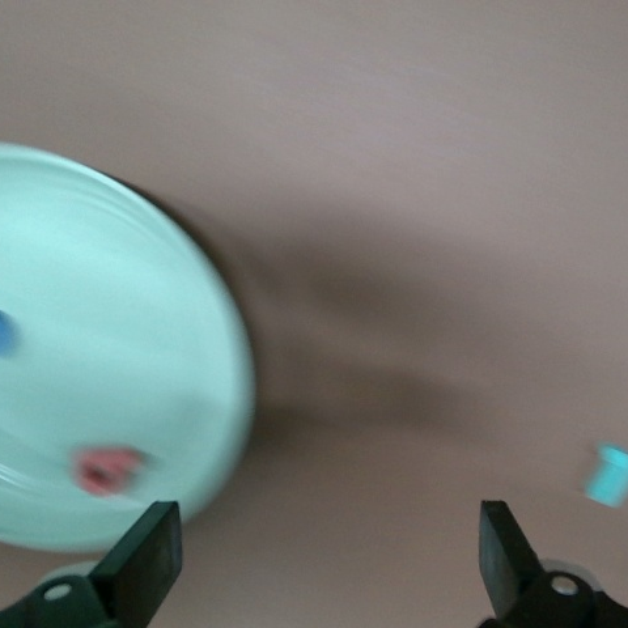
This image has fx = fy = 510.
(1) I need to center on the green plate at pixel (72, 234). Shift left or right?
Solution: Left, as far as I can tell.
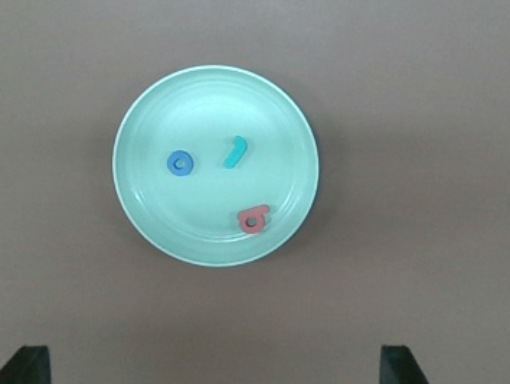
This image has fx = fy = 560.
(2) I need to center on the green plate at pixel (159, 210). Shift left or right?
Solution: Left, as far as I can tell.
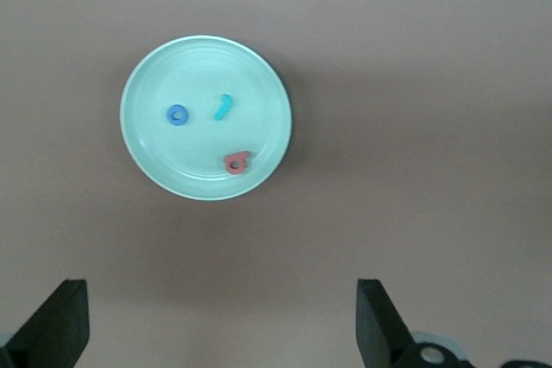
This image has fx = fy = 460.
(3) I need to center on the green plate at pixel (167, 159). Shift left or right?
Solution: Left, as far as I can tell.
